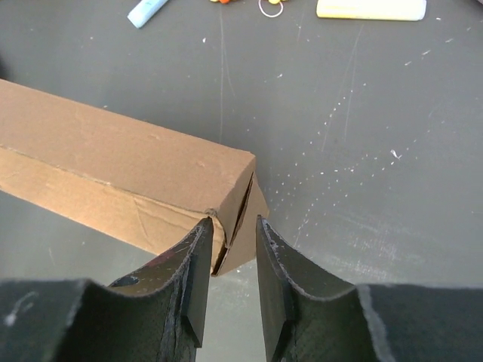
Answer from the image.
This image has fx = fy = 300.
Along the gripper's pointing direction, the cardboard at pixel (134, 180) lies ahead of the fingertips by 3.0 centimeters.
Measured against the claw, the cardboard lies left.
